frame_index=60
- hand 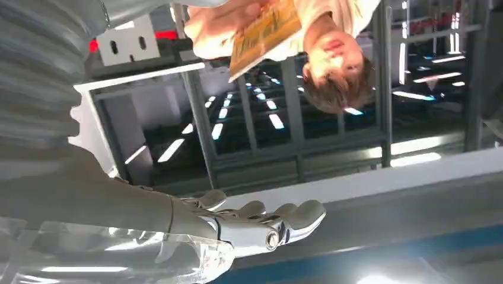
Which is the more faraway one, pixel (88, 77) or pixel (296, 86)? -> pixel (296, 86)
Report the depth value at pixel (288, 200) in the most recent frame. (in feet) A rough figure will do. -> about 11 ft
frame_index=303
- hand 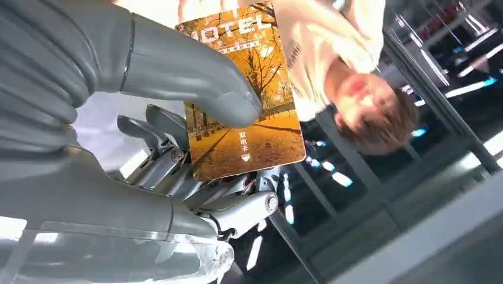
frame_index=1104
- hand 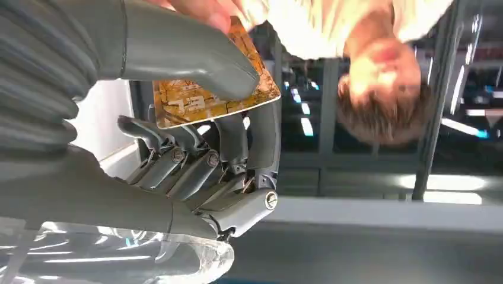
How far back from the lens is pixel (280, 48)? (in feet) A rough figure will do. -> about 10 ft
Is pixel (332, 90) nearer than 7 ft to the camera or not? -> no
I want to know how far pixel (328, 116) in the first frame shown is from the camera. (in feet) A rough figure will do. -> about 11 ft
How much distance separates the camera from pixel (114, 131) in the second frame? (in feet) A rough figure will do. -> about 8 ft
